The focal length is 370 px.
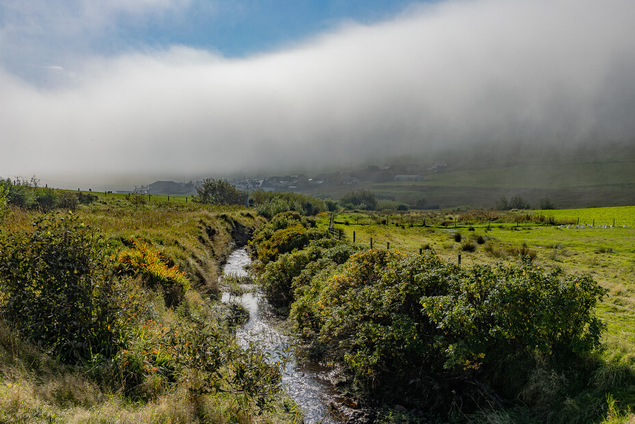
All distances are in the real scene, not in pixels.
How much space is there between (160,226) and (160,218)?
6.74 meters

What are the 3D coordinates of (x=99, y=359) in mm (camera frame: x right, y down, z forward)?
(-4495, 3033, 7552)

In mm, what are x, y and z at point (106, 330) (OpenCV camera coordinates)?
(-4697, 2646, 8186)

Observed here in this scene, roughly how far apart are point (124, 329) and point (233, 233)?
35641 millimetres

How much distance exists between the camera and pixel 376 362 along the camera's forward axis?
36.3 ft

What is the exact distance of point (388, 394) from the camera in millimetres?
11110

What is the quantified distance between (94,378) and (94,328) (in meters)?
1.27

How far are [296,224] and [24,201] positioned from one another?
32.2 meters

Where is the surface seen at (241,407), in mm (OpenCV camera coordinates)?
(-1541, 3992, 7466)

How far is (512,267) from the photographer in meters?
10.9

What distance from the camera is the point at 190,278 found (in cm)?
1921

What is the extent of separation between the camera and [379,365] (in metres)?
11.2

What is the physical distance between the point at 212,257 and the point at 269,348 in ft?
50.6

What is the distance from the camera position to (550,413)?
8801mm

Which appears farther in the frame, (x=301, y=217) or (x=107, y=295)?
(x=301, y=217)

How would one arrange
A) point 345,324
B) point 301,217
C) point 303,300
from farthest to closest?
point 301,217
point 303,300
point 345,324

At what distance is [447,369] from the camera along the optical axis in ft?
34.8

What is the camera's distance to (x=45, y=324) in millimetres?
7603

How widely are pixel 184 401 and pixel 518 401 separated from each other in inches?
331

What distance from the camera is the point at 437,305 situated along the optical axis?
1012 cm

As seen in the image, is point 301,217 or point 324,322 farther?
point 301,217

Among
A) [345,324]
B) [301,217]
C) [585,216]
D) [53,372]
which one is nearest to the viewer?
[53,372]

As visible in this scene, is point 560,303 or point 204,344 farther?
point 560,303
